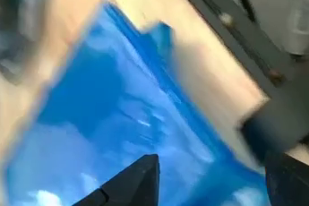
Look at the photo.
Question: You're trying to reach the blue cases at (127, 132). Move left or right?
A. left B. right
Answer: A

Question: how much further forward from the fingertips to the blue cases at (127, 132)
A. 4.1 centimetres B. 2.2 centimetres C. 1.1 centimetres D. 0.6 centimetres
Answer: A

